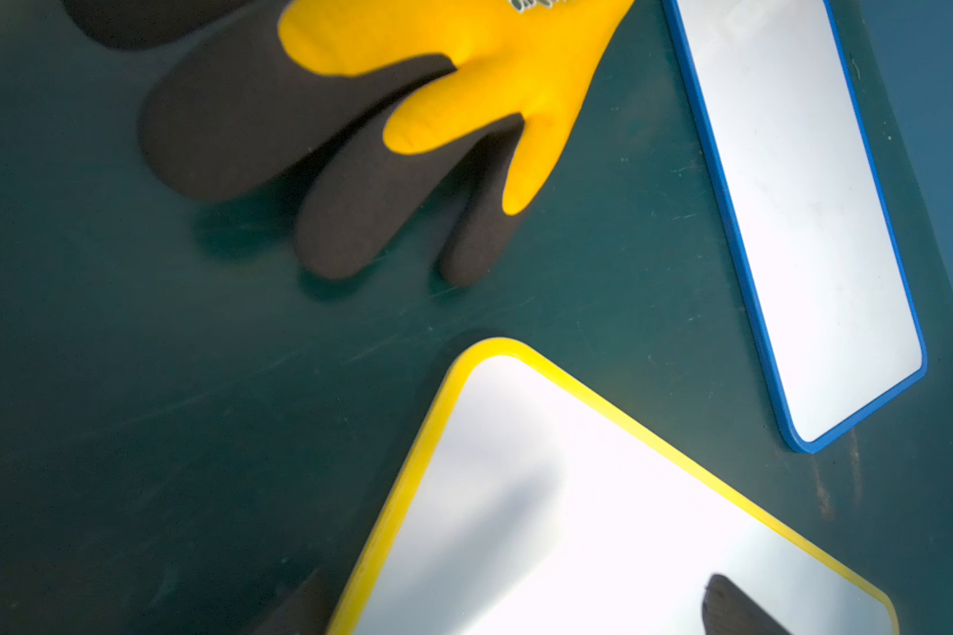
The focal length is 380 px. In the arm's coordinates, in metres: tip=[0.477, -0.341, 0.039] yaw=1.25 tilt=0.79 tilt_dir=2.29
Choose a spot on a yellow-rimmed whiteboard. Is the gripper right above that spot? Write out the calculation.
Yellow-rimmed whiteboard: at (551, 541)
Spot straight below the gripper: (480, 547)
Error right in the picture ≈ 0.026 m
Error up in the picture ≈ -0.001 m
Picture right, in the arm's axes = (cos(yaw), sin(yaw)) = (cos(1.25), sin(1.25)) = (0.315, 0.949)
Picture up, in the arm's axes = (-sin(yaw), cos(yaw)) = (-0.949, 0.315)
Move = error right * picture right + error up * picture up = 0.026 * (0.315, 0.949) + (-0.001) * (-0.949, 0.315) = (0.009, 0.024) m
New position = tip + move = (0.477, -0.341) + (0.009, 0.024) = (0.486, -0.317) m
Length of the move = sqrt(0.009^2 + 0.024^2) = 0.026 m
Lined up (within 0.02 m)? 0.026 >= 0.02, so no
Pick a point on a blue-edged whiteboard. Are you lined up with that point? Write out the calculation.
Blue-edged whiteboard: at (838, 335)
Spot straight below the gripper: (480, 547)
Error right in the picture ≈ 0.230 m
Error up in the picture ≈ 0.086 m
Picture right, in the arm's axes = (cos(yaw), sin(yaw)) = (cos(1.25), sin(1.25)) = (0.315, 0.949)
Picture up, in the arm's axes = (-sin(yaw), cos(yaw)) = (-0.949, 0.315)
Move = error right * picture right + error up * picture up = 0.230 * (0.315, 0.949) + 0.086 * (-0.949, 0.315) = (-0.009, 0.245) m
New position = tip + move = (0.477, -0.341) + (-0.009, 0.245) = (0.468, -0.096) m
Length of the move = sqrt((-0.009)^2 + 0.245^2) = 0.245 m
Lined up (within 0.02 m)? 0.245 >= 0.02, so no
